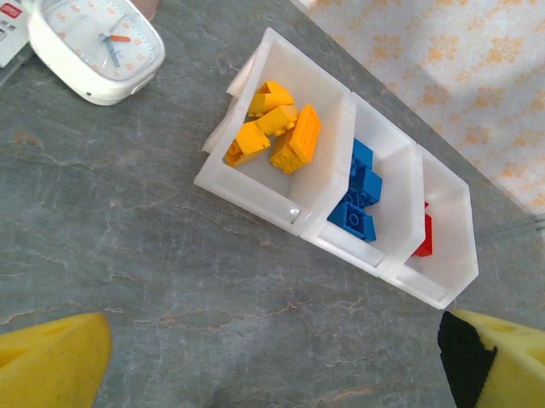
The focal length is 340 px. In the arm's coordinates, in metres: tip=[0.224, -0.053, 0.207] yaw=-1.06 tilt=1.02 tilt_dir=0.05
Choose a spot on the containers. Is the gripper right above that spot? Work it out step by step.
Containers: pixel (271, 198)
Where the gripper would land: (118, 342)
Gap right in the picture ≈ 0.107 m
Gap up in the picture ≈ 0.128 m
Picture right, in the arm's axes = (cos(yaw), sin(yaw)) = (cos(-1.06), sin(-1.06)) = (0.489, -0.872)
Picture up, in the arm's axes = (-sin(yaw), cos(yaw)) = (0.872, 0.489)
Move = gap right * picture right + gap up * picture up = 0.107 * (0.489, -0.872) + 0.128 * (0.872, 0.489) = (0.164, -0.031) m
New position = tip + move = (0.224, -0.053) + (0.164, -0.031) = (0.388, -0.084) m
Distance to move = sqrt(0.164^2 + (-0.031)^2) = 0.167 m
Lined up (within 0.02 m)? 0.167 >= 0.02, so no
